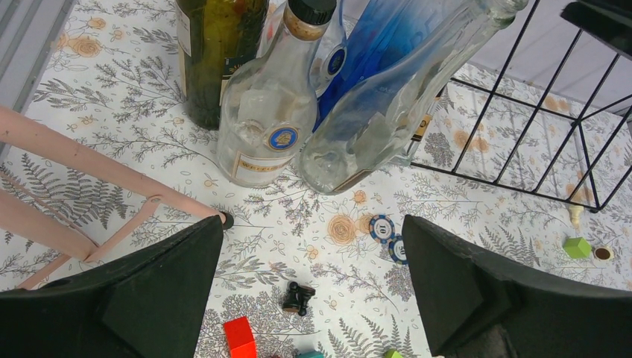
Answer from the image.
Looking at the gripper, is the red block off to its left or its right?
left

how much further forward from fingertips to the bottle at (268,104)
approximately 0.132 metres

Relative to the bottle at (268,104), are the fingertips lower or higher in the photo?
lower

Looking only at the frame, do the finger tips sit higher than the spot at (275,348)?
yes

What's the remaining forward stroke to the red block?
approximately 0.008 metres

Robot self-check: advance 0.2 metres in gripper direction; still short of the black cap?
no

